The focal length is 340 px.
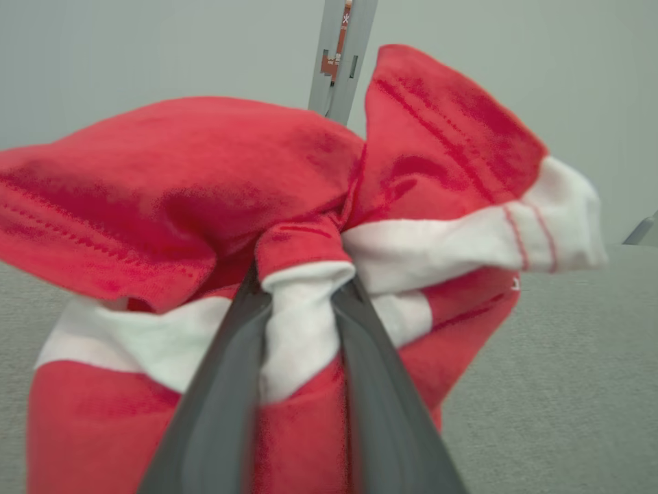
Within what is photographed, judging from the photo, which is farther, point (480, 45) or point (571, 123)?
point (571, 123)

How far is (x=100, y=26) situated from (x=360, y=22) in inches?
15.12

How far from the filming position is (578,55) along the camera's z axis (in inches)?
23.91

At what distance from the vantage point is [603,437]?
9.46 inches

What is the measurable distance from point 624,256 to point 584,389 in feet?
1.018

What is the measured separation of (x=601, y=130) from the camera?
72.0 centimetres

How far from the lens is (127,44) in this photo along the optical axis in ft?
1.469

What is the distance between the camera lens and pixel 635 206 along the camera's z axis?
889mm

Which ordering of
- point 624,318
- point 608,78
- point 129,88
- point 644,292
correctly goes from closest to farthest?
point 624,318 → point 644,292 → point 129,88 → point 608,78

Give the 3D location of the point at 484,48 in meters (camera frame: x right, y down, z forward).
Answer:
(0.257, -0.330, 0.566)

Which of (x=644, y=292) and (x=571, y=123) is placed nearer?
(x=644, y=292)

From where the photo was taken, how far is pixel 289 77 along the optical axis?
0.530 m

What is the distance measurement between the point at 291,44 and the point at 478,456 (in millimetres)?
546

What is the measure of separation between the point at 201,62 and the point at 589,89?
0.706m

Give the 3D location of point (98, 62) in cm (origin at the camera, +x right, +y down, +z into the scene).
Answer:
(-34.7, -27.9, 45.3)

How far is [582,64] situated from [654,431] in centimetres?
62.7

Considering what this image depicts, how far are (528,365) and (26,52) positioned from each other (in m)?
0.722

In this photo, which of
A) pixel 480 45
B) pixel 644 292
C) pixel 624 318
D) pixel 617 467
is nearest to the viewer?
pixel 617 467

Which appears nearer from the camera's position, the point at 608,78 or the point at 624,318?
the point at 624,318

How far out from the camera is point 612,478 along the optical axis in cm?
21.9

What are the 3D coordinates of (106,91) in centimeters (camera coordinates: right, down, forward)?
(-35.1, -24.6, 47.9)

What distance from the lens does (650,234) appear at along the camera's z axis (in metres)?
0.965

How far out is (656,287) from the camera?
0.425 metres
